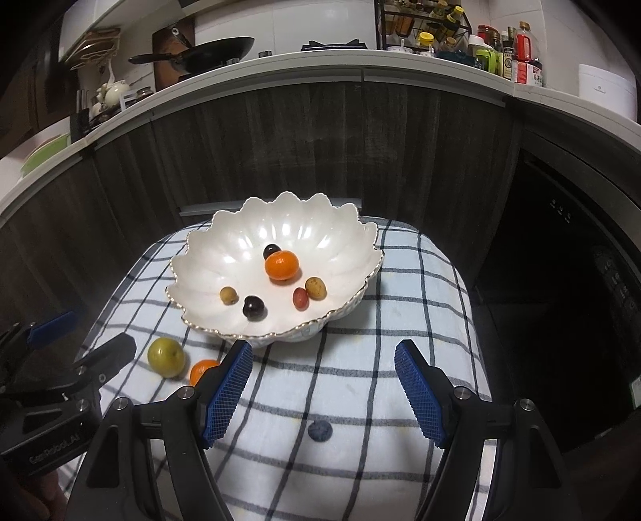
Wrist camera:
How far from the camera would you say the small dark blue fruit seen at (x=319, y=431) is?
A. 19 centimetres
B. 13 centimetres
A
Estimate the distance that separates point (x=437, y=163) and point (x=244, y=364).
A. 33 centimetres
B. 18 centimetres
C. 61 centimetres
C
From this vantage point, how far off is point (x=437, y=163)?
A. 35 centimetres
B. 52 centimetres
B
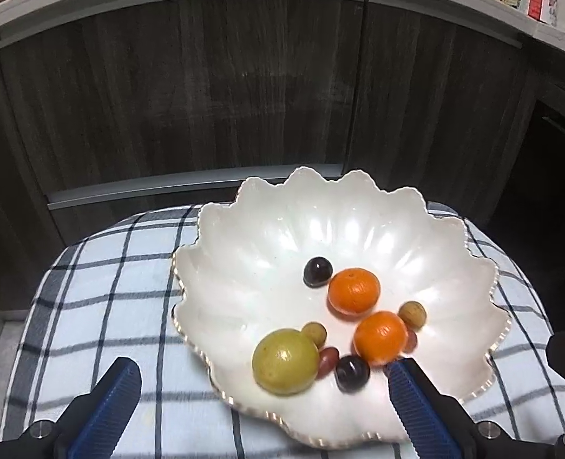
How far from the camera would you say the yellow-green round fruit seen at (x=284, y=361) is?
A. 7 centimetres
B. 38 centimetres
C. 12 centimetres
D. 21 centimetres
D
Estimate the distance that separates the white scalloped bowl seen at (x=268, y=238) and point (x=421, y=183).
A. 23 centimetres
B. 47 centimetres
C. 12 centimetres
B
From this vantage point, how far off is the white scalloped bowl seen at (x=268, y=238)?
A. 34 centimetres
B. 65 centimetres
A
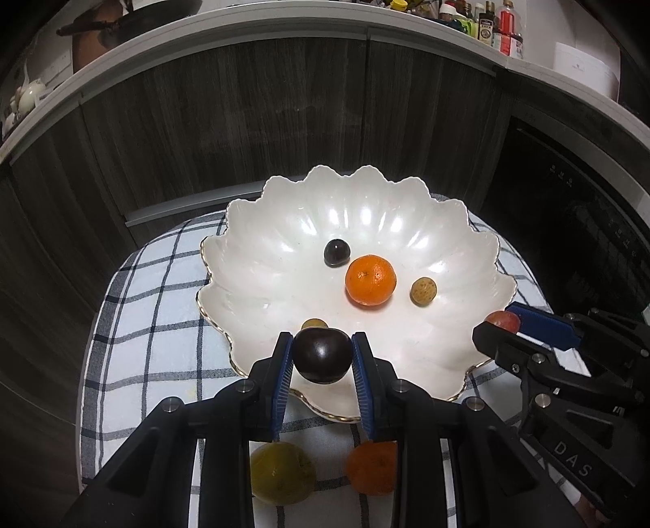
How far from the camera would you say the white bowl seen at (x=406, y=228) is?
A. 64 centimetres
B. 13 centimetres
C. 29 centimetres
C
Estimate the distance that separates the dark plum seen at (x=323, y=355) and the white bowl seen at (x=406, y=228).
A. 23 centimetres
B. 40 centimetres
A
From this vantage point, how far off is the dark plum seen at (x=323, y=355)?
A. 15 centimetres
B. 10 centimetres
B
